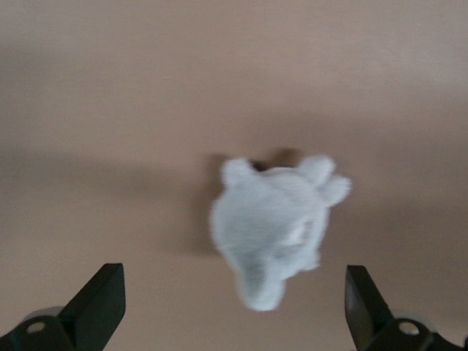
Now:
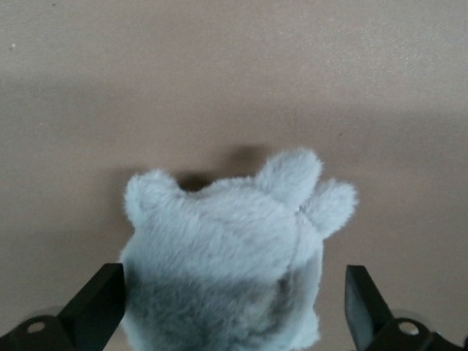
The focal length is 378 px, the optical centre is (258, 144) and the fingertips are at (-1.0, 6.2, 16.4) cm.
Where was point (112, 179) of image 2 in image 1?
[211, 160]
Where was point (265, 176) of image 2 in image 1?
[302, 168]
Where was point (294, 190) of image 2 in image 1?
[317, 177]
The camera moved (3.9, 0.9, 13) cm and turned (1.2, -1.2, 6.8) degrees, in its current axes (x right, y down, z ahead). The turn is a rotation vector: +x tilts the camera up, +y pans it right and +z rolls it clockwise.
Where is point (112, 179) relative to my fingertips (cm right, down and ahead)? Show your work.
Same point in image 1: (211, 160)
Lens distortion: small
With the camera's turn undone = (211, 160) rotated by (-1.2, 1.2, -6.8) degrees = (222, 173)
Shift in x = 222 − 112 = 110 px
Pixels from centre = 222 − 258 = -36 px
Depth = (focal length × move right − pixels from centre × move ahead) / shift = (378 × 3.9 − (-36) × 13) / 110 = (1474.2 − (-468)) / 110 = 1942.2 / 110 = 17.7 cm
Right of the camera = (x − centre x) × depth / focal length = (112 − 258) × 17.7 / 378 = -6.8 cm
Down from the camera = (y − centre y) × depth / focal length = (179 − 144) × 17.7 / 378 = 1.6 cm
From the fingertips = (right, down, depth) − fingertips = (-6.8, 1.6, 17.7) − (-1.0, 6.2, 16.4) = (-5.8, -4.6, 1.3) cm
Between the fingers? no
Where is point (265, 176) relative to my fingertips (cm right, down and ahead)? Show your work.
Same point in image 1: (302, 168)
Lens distortion: small
With the camera's turn undone = (302, 168) rotated by (-1.2, 1.2, -6.8) degrees = (313, 170)
Shift in x = 313 − 265 = 48 px
Pixels from centre = 313 − 258 = 55 px
Depth = (focal length × move right − pixels from centre × move ahead) / shift = (378 × 3.9 − 55 × 13) / 48 = (1474.2 − 715) / 48 = 759.2 / 48 = 15.8 cm
Right of the camera = (x − centre x) × depth / focal length = (265 − 258) × 15.8 / 378 = 0.3 cm
Down from the camera = (y − centre y) × depth / focal length = (176 − 144) × 15.8 / 378 = 1.3 cm
From the fingertips = (right, down, depth) − fingertips = (0.3, 1.3, 15.8) − (-1.0, 6.2, 16.4) = (1.3, -4.9, -0.6) cm
Between the fingers? no
